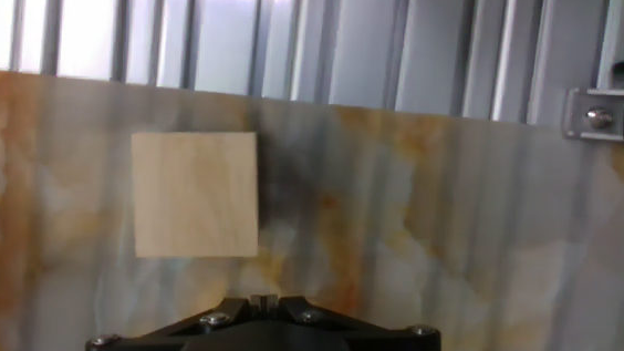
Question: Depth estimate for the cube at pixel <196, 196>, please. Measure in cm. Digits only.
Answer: 24.0

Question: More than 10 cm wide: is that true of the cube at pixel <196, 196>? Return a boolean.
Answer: False

